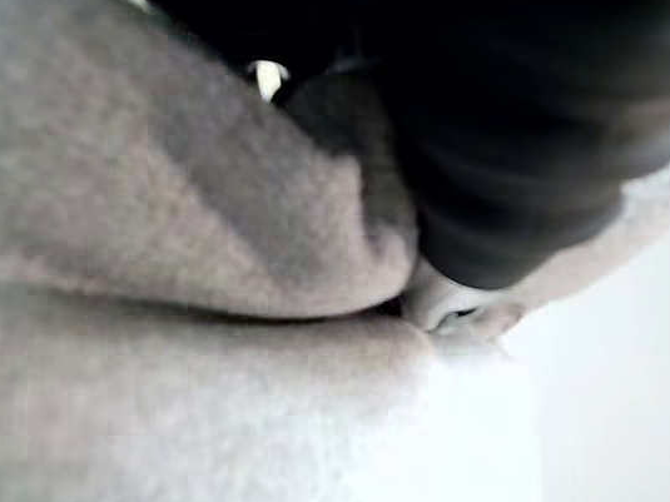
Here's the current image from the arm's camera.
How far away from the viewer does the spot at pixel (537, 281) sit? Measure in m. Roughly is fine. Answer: 0.08
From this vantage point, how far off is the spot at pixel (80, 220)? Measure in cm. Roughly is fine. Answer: 6
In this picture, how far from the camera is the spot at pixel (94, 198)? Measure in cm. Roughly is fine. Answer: 6
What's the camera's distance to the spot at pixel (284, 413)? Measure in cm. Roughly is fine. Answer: 7
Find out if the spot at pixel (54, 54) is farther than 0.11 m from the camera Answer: no
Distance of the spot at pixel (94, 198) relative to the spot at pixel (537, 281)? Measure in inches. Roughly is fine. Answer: 3
